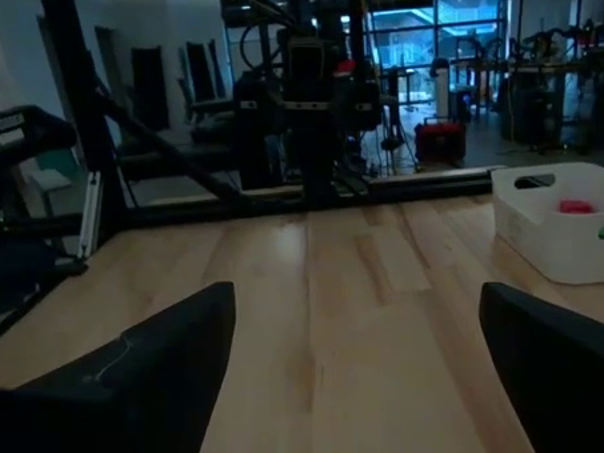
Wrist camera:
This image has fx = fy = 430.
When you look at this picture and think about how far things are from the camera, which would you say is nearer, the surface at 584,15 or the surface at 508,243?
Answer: Of the surface at 584,15 and the surface at 508,243, nearest the camera position is the surface at 508,243.
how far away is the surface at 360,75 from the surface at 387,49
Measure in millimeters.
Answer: The surface at 387,49 and the surface at 360,75 sit about 3703 millimeters from each other.
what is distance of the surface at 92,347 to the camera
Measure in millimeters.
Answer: The surface at 92,347 appears at a camera distance of 439 millimeters.
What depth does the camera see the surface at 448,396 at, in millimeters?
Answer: The estimated depth of the surface at 448,396 from the camera is 317 millimeters.
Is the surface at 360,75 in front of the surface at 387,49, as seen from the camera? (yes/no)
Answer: Yes
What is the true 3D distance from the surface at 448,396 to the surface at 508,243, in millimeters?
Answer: The surface at 448,396 and the surface at 508,243 sit about 294 millimeters from each other.
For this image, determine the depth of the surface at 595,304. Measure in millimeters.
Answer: The distance between the lens and the surface at 595,304 is 402 millimeters.
